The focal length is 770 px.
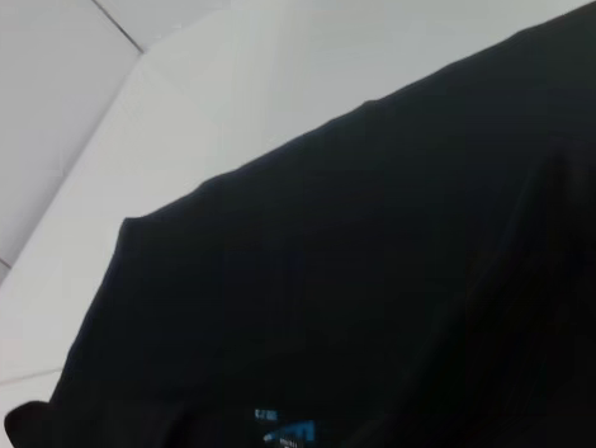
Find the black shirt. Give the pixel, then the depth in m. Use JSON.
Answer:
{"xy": [430, 255], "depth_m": 0.449}

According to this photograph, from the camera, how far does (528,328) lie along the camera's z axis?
366 mm

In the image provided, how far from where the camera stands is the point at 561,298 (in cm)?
36.4

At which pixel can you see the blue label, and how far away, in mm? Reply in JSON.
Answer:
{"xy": [284, 434], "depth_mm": 428}

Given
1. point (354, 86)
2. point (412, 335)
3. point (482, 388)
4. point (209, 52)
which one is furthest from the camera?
point (209, 52)

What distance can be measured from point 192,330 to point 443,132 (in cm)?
22.9

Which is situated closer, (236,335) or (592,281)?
(592,281)

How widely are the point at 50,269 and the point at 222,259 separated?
1.010 ft

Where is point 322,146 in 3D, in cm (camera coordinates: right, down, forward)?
(2.0, -6.2, 61.6)

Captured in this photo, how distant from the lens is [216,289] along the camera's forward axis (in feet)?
1.895

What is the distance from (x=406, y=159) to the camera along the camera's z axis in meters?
0.530

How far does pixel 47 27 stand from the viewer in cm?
102.6

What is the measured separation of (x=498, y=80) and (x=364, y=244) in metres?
0.146

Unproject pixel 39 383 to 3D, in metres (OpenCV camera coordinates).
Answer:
(-0.222, 0.137, 0.667)

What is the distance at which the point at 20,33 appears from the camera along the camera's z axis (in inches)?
39.21

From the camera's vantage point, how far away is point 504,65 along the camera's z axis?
0.529m

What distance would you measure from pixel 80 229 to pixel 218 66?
24.5 centimetres

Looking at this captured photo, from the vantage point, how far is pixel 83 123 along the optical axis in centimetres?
104.9

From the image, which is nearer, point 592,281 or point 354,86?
point 592,281
